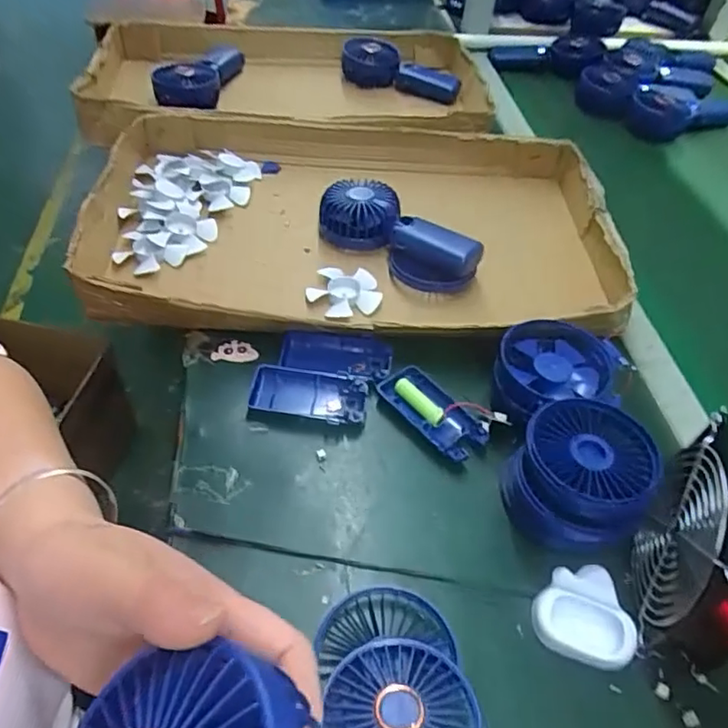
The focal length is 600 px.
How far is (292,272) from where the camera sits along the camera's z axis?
2.016 feet

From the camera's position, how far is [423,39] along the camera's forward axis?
0.876 meters

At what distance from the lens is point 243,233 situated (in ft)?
2.127

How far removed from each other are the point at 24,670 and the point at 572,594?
0.316 metres

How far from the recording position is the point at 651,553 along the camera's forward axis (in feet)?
1.270

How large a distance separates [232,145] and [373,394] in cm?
38.9

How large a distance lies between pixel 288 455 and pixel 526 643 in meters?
0.210

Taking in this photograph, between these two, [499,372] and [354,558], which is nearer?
[354,558]

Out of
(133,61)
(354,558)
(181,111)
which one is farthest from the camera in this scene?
(133,61)

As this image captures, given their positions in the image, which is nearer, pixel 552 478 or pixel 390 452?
pixel 552 478

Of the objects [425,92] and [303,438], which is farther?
[425,92]

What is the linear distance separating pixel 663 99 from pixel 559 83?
6.55 inches

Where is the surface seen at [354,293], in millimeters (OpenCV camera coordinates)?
(-9, -67, 574)

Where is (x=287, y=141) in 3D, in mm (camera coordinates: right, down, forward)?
(-92, -268, 723)

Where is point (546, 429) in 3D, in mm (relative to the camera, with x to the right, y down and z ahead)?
(127, 45, 419)

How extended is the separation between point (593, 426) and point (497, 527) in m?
0.100

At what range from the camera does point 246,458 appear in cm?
45.8

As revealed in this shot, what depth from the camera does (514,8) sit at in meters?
1.037

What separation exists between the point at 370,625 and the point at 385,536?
0.060m

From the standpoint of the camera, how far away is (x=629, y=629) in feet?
1.239

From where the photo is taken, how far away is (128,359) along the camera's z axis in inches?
54.85

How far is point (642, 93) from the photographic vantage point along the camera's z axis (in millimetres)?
879

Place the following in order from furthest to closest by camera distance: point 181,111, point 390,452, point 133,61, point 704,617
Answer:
point 133,61, point 181,111, point 390,452, point 704,617
